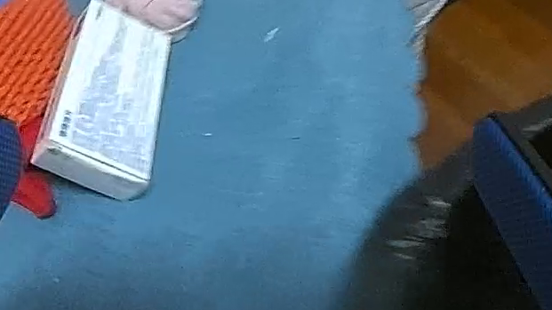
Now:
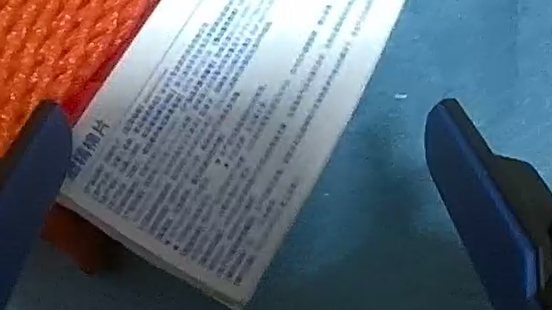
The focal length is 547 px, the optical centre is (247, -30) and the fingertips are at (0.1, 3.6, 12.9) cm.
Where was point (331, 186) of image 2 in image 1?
[163, 160]
